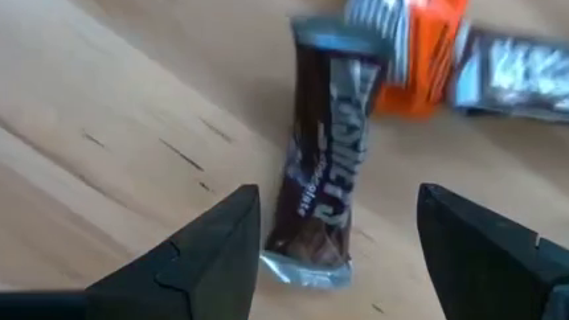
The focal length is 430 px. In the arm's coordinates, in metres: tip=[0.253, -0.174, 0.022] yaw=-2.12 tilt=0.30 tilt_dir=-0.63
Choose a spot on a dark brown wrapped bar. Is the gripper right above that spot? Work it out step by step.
Dark brown wrapped bar: at (330, 169)
Going straight down, the gripper lands at: (338, 185)
Error right in the picture ≈ -0.003 m
Error up in the picture ≈ 0.004 m
Picture right, in the arm's axes = (cos(yaw), sin(yaw)) = (cos(-2.12), sin(-2.12)) = (-0.522, -0.853)
Picture up, in the arm's axes = (-sin(yaw), cos(yaw)) = (0.853, -0.522)
Move = error right × picture right + error up × picture up = -0.003 × (-0.522, -0.853) + 0.004 × (0.853, -0.522) = (0.005, 0.000) m
Goal = tip + move = (0.253, -0.174) + (0.005, 0.000) = (0.258, -0.174) m
Length of the move = √(0.005² + 0.000²) = 0.005 m
Lined up (within 0.02 m)? 0.005 < 0.02, so yes
